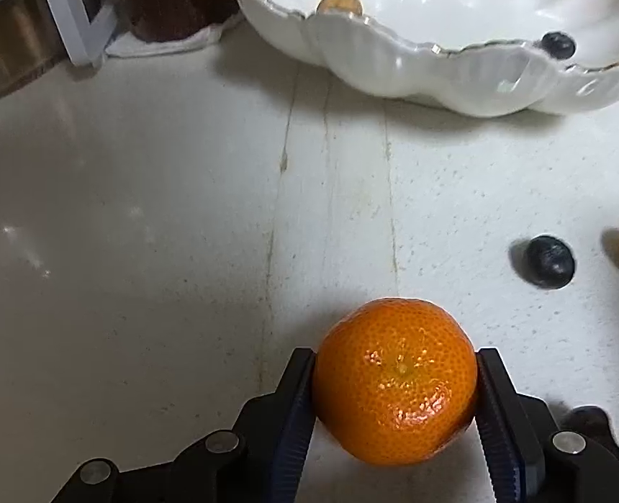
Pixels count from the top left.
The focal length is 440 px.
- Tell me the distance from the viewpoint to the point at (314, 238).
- 179 mm.
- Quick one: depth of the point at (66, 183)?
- 214 mm or so.
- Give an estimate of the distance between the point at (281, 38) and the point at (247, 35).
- approx 103 mm
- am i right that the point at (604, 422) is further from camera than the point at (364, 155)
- no
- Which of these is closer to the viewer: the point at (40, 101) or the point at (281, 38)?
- The point at (281, 38) is the nearer one.
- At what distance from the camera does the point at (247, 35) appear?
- 272 mm.
